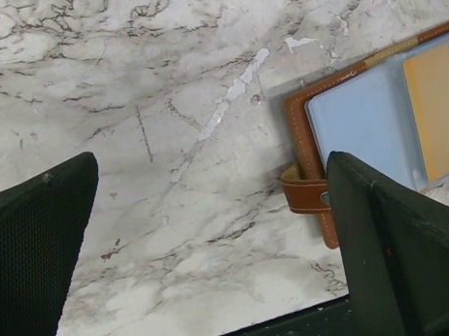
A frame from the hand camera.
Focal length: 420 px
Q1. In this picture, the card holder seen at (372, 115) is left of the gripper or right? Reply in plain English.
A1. Compared with the jaws, the card holder seen at (372, 115) is off to the right.

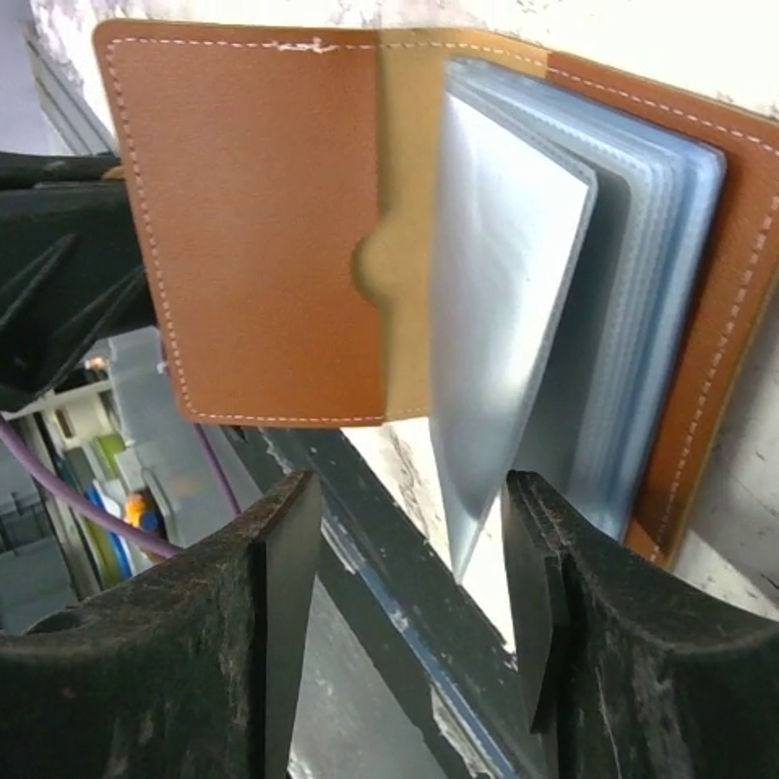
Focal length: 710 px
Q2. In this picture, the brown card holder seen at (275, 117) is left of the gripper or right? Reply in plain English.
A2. Compared with the jaws, the brown card holder seen at (275, 117) is off to the left.

